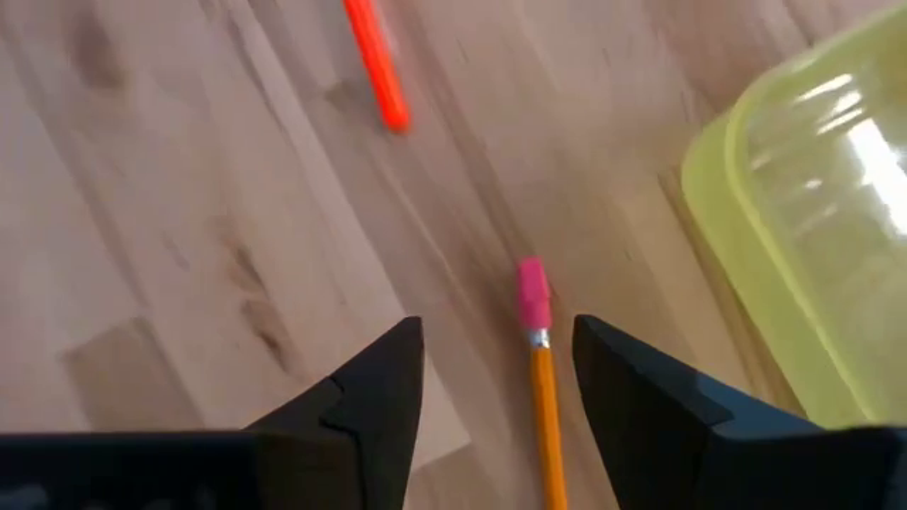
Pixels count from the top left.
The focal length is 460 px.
(1) Tell me the sideways offset of the wooden pencil seen at (542, 383) relative to the end effector. Give it in inches. Count right as positive.
Solution: 0.7
(2) What's the remaining forward stroke to the wooden pencil seen at (542, 383)? Give it in inches.
Solution: 1.7
